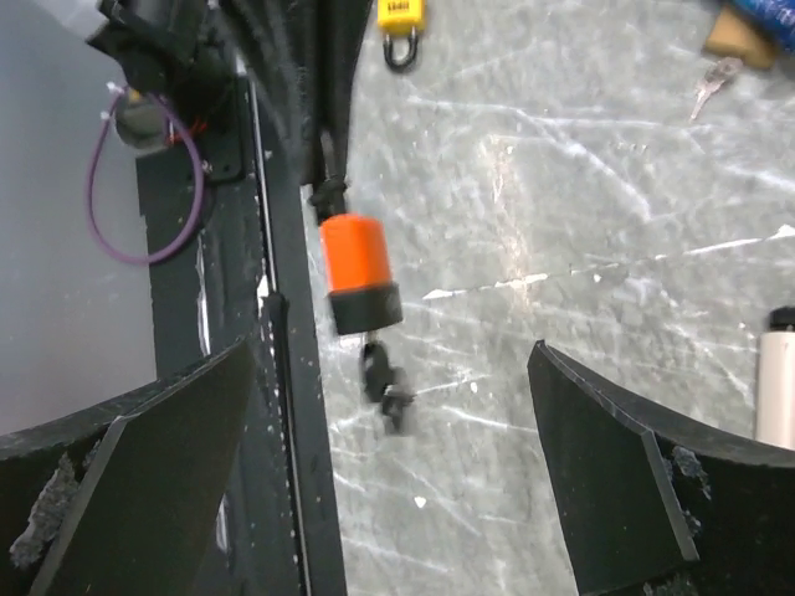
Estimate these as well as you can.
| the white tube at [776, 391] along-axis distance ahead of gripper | 10 cm |
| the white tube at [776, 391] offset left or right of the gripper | 29 cm right |
